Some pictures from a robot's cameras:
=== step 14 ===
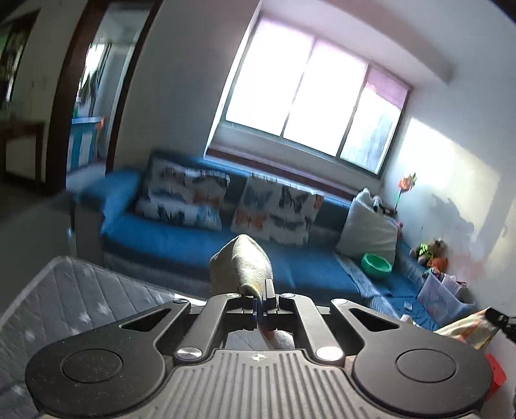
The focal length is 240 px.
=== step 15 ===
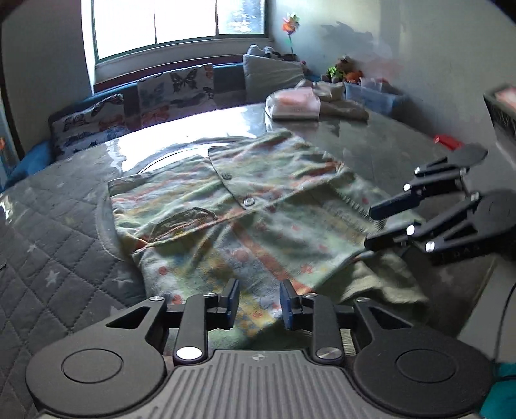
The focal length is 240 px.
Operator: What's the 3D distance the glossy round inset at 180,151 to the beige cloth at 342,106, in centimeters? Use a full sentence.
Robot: The distance separating the glossy round inset at 180,151 and the beige cloth at 342,106 is roughly 46 centimeters.
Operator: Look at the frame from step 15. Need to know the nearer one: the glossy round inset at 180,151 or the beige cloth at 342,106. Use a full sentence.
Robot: Between the glossy round inset at 180,151 and the beige cloth at 342,106, the lens is nearest to the glossy round inset.
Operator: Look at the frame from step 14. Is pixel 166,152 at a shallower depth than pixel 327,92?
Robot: Yes
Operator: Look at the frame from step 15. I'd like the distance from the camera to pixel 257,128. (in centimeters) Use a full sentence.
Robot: From where the picture was taken, pixel 257,128 is about 48 centimeters away.
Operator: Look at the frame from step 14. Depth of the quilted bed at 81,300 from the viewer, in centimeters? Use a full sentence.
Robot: Relative to the camera, the quilted bed at 81,300 sits at a depth of 40 centimeters.
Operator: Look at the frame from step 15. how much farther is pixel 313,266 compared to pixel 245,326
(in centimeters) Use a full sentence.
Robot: The difference in camera distance, pixel 313,266 minus pixel 245,326, is 4 centimeters.
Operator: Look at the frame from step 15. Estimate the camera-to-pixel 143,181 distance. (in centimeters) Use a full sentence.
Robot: The camera is separated from pixel 143,181 by 33 centimeters.
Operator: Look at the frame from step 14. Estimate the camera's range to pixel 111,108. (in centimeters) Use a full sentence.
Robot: Pixel 111,108 sits 277 centimeters from the camera.
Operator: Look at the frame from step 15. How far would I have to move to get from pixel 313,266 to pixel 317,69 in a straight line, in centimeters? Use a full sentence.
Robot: A string stretched from pixel 313,266 to pixel 317,69 would measure 248 centimeters.
